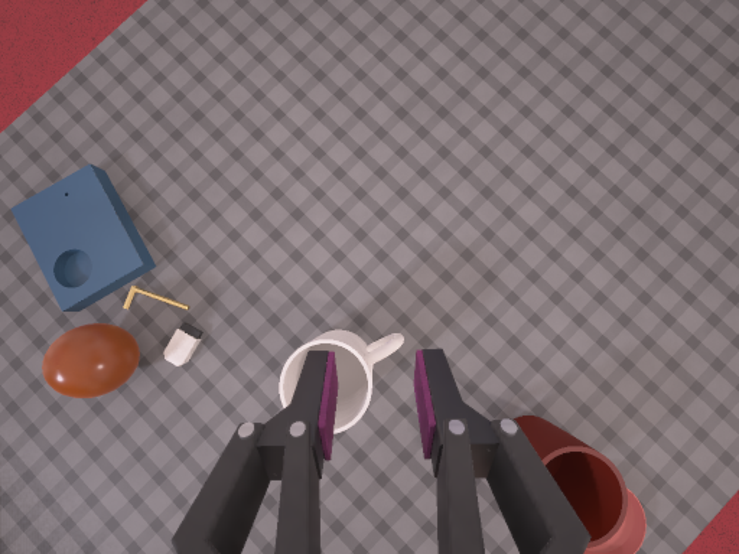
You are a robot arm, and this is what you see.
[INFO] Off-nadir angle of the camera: 5 degrees
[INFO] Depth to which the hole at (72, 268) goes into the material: 11 mm
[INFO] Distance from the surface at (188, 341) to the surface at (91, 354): 75 mm
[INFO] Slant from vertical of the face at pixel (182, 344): 89 degrees
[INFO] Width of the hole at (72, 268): 41 mm
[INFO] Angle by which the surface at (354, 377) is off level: 0 degrees
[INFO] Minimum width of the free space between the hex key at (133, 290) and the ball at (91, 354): 22 mm
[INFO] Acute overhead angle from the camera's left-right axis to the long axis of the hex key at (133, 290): 19 degrees
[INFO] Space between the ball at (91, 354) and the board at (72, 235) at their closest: 32 mm
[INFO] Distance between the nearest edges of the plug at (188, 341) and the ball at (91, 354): 21 mm
